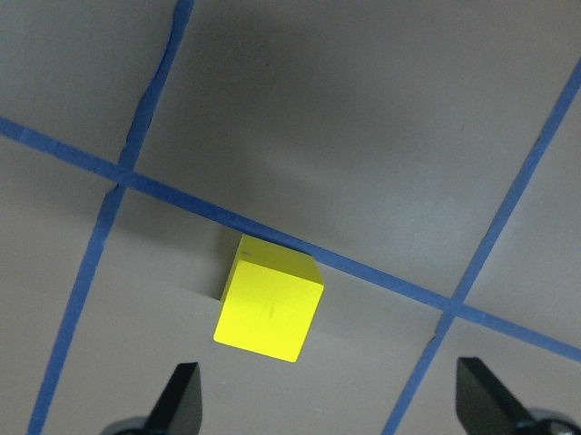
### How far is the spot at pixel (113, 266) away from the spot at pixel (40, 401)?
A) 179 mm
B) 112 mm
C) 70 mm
B

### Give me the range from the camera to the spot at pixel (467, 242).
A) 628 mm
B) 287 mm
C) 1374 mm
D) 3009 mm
B

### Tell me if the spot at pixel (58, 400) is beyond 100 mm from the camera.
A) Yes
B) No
A

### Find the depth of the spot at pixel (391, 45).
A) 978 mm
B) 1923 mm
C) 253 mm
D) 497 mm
C

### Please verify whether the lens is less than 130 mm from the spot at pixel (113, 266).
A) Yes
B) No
B

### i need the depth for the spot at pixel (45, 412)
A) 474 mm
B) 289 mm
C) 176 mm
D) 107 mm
B

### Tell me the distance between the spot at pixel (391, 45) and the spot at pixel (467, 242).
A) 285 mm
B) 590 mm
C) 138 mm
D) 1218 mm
C

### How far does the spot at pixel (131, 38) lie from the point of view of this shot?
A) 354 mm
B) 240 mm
B

